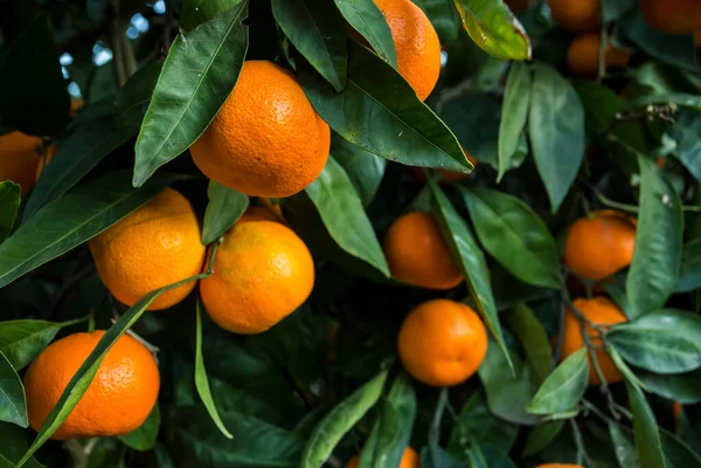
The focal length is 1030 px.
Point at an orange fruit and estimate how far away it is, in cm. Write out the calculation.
Location: (264, 136)
Endpoints: (240, 191), (291, 74)
Span in the image = √((291 - 240)² + (191 - 74)²) = 128 px
True span ≈ 5.8 cm
Distance from the camera = focal length × true span / span in the image = 1030 × 5.8 / 128 = 46.7 cm
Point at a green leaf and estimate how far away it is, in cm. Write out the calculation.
Location: (469, 261)
Endpoints: (431, 179), (511, 366)
Span in the image = √((511 - 431)² + (366 - 179)²) = 203 px
True span ≈ 12.0 cm
Distance from the camera = focal length × true span / span in the image = 1030 × 12.0 / 203 = 60.9 cm
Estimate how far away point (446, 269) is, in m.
0.618
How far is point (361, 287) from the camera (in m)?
0.712
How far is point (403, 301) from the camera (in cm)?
71.2
